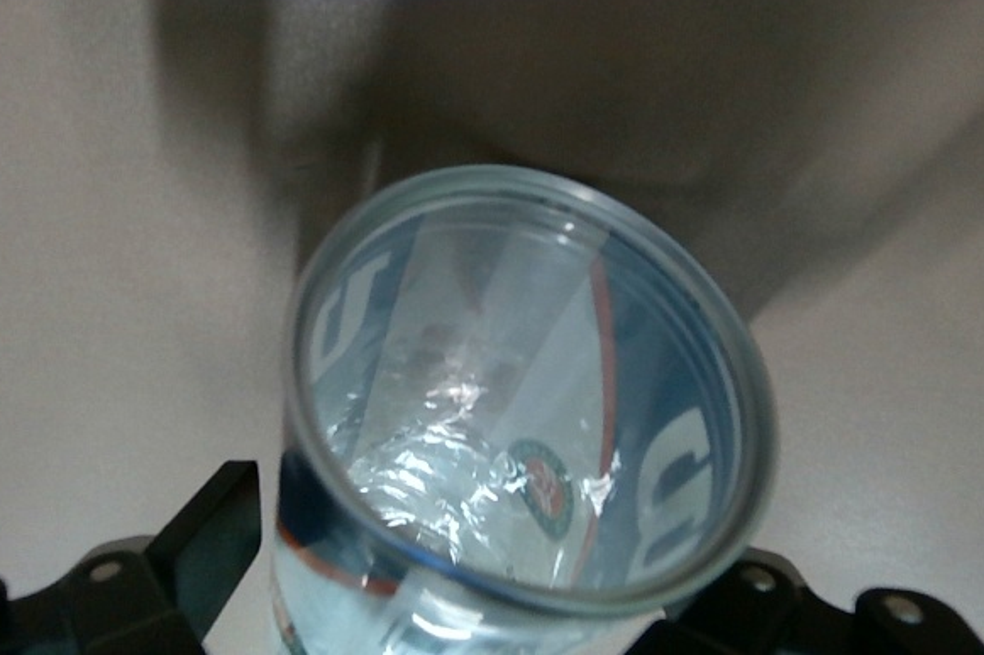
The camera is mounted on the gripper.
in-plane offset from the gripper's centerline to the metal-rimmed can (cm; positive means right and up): [+2, +1]
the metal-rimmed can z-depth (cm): 16
